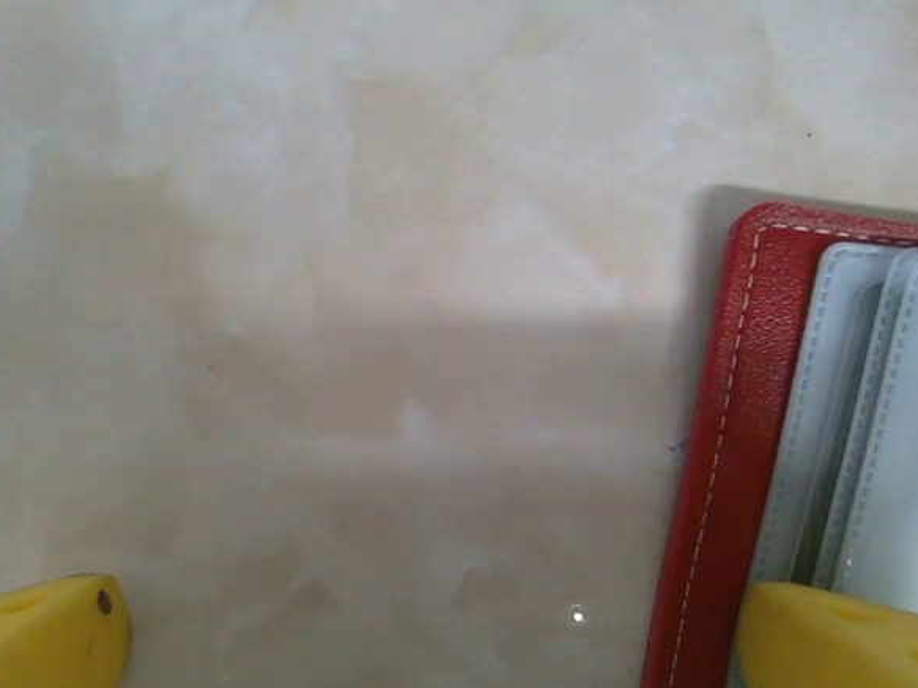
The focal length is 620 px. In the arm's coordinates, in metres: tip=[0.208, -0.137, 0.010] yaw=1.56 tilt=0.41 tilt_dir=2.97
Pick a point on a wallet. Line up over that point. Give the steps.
Wallet: pixel (810, 487)
Going straight down, the gripper lands at: (431, 603)
Offset right in the image ≈ 0.055 m
Offset up in the image ≈ 0.020 m
Image right, in the arm's axes = (cos(yaw), sin(yaw)) = (cos(1.56), sin(1.56)) = (0.011, 1.000)
Image up, in the arm's axes = (-sin(yaw), cos(yaw)) = (-1.000, 0.011)
Move = offset right * image right + offset up * image up = 0.055 * (0.011, 1.000) + 0.020 * (-1.000, 0.011) = (-0.019, 0.055) m
New position = tip + move = (0.208, -0.137) + (-0.019, 0.055) = (0.189, -0.082) m
Distance to move = sqrt((-0.019)^2 + 0.055^2) = 0.058 m
Lined up to begin with (within 0.02 m)? 0.058 >= 0.02, so no
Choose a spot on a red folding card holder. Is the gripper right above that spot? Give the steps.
Red folding card holder: pixel (778, 243)
Going straight down, the gripper lands at: (431, 603)
Offset right in the image ≈ 0.050 m
Offset up in the image ≈ 0.056 m
Image right, in the arm's axes = (cos(yaw), sin(yaw)) = (cos(1.56), sin(1.56)) = (0.011, 1.000)
Image up, in the arm's axes = (-sin(yaw), cos(yaw)) = (-1.000, 0.011)
Move = offset right * image right + offset up * image up = 0.050 * (0.011, 1.000) + 0.056 * (-1.000, 0.011) = (-0.055, 0.051) m
New position = tip + move = (0.208, -0.137) + (-0.055, 0.051) = (0.153, -0.086) m
Distance to move = sqrt((-0.055)^2 + 0.051^2) = 0.075 m
Lined up (within 0.02 m)? 0.075 >= 0.02, so no
